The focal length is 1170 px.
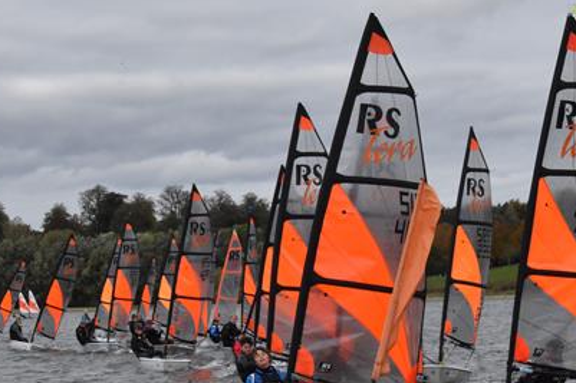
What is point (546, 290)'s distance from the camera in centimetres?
1733

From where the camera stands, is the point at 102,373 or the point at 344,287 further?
the point at 102,373

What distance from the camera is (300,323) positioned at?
16.2 metres

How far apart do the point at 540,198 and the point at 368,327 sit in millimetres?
3304

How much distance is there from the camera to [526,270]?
17.3 metres

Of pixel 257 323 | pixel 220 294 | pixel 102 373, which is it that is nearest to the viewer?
pixel 257 323

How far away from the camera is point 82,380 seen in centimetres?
3220

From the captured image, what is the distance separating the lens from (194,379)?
99.5 ft

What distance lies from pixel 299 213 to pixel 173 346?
48.9ft

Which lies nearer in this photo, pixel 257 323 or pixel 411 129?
pixel 411 129

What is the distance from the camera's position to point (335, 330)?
1637cm

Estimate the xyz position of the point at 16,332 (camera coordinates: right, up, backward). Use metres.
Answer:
(-11.07, -5.74, -47.27)

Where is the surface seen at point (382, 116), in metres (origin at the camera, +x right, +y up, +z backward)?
(1.32, 1.04, -16.46)

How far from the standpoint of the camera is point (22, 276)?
5109 cm

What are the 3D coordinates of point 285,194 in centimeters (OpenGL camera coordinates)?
(-6, -7, -2564)

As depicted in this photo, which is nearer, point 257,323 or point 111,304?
point 257,323

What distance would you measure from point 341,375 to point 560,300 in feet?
11.5

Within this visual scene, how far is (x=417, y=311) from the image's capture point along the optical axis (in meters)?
16.9

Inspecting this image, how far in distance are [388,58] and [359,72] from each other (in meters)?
0.50

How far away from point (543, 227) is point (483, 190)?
32.4 feet

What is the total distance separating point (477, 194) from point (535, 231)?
9.77 meters

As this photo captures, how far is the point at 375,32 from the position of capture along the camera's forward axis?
16346mm

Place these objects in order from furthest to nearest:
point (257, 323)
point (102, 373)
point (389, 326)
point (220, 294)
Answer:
point (220, 294) → point (102, 373) → point (257, 323) → point (389, 326)
